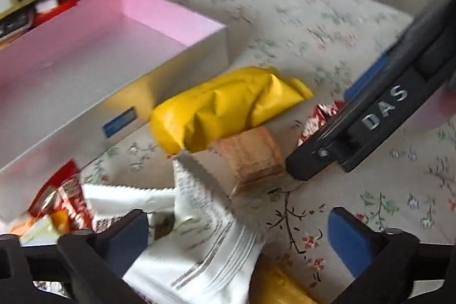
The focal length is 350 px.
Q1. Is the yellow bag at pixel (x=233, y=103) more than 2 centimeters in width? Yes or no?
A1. yes

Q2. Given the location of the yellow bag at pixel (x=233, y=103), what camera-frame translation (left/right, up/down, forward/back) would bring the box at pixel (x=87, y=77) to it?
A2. right by 15.8 centimeters, then down by 3.6 centimeters, then back by 9.4 centimeters

